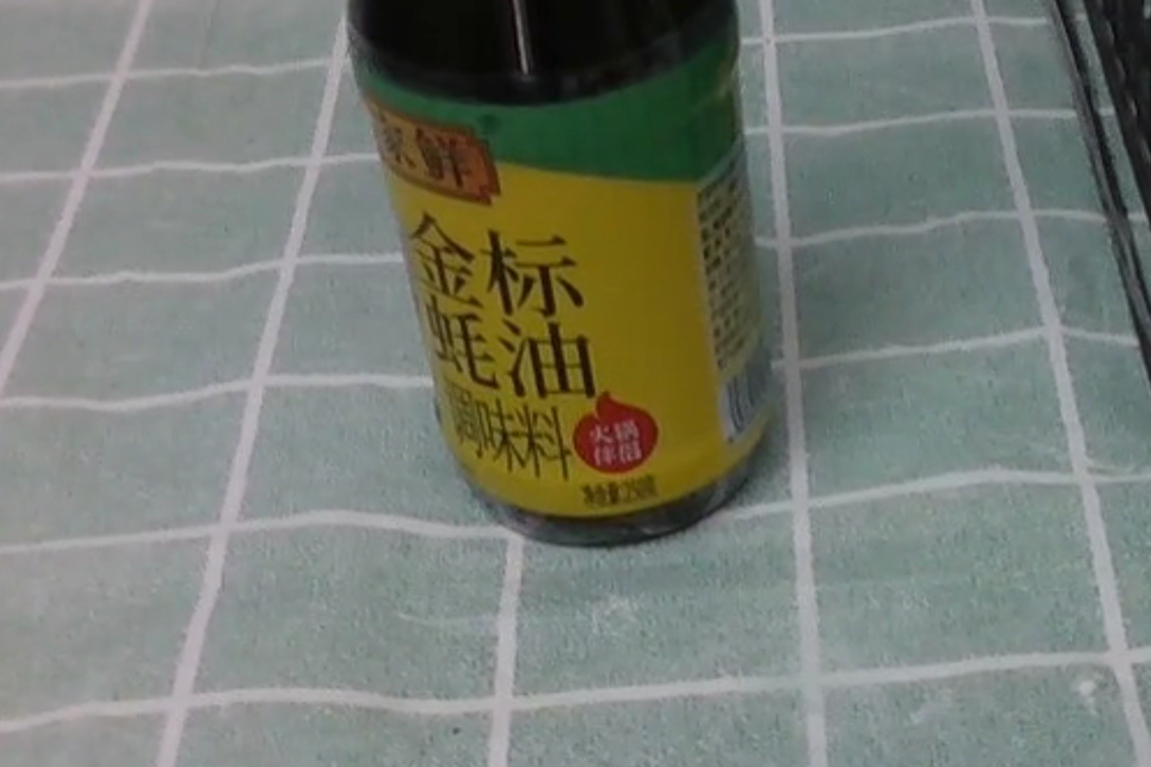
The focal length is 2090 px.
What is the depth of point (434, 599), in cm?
33.2
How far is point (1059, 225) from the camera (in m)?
0.411
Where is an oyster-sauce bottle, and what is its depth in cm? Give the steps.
Pixel: (554, 147)
Edge pixels: (374, 130), (739, 87)
Apparent size = √((739 - 374)² + (130 - 87)²) = 368 px
Physical size ≈ 5.2 cm
Distance from the camera = focal length · physical size / apparent size = 2090 · 5.2 / 368 = 29.5 cm
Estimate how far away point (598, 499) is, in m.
0.334
